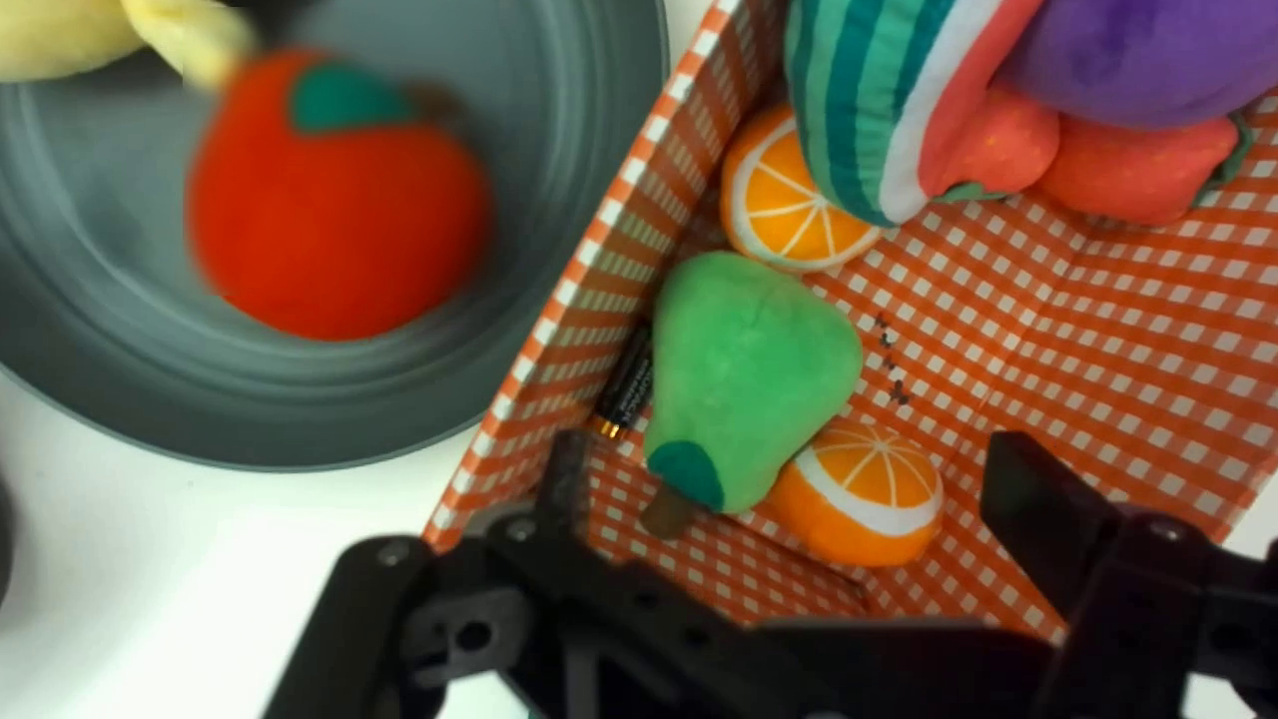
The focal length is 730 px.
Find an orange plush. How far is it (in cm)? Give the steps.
Location: (864, 494)
Endpoints: (815, 554), (909, 443)
Size in the image = √((909 − 815)² + (554 − 443)²) = 145 px
Real size ≈ 4.9 cm
Distance = focal length × real size / size in the image = 730 × 4.9 / 145 = 24.7 cm
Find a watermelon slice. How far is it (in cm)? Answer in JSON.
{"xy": [869, 110], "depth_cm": 16.9}
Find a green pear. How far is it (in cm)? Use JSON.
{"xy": [749, 369], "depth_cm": 21.4}
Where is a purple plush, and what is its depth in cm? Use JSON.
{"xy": [1128, 60], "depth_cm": 16.1}
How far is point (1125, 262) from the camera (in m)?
0.250
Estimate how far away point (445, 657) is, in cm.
11.3
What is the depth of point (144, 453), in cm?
27.8
